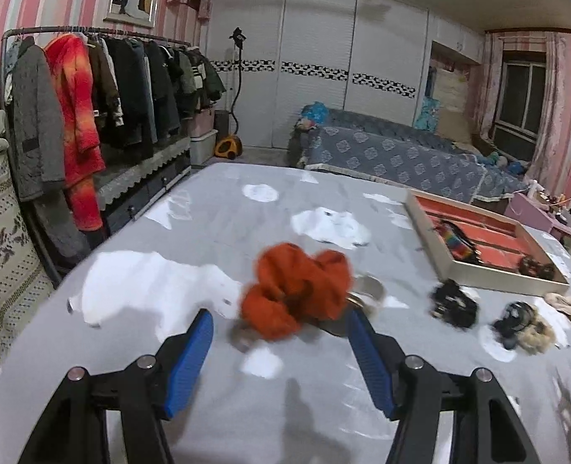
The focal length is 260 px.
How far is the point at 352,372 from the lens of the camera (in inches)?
7.04

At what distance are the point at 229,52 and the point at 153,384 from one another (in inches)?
148.78

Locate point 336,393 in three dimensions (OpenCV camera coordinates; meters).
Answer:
(0.039, 0.119, 0.162)

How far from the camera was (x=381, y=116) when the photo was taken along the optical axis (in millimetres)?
3140

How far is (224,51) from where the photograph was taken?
2.807 m

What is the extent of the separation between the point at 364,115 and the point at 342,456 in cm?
354.7

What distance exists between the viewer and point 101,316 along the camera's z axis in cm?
18.3

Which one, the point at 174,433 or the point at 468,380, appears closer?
the point at 468,380

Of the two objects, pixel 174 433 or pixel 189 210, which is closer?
pixel 174 433

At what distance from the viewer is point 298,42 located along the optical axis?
2711 millimetres

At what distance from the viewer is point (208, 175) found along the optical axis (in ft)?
1.529

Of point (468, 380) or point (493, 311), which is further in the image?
point (493, 311)

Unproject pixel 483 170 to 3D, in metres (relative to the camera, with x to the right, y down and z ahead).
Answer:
(1.434, -0.462, 1.423)

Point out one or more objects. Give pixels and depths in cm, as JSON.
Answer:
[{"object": "orange scrunchie", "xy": [297, 288], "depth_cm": 18.4}, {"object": "white watch", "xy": [368, 288], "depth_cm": 25.6}, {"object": "clothes rack", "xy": [90, 106], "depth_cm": 72.4}]

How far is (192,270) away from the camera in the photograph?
257 mm

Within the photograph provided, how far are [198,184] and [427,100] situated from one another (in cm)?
375.3

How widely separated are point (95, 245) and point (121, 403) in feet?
4.582

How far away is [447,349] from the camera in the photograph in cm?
19.6
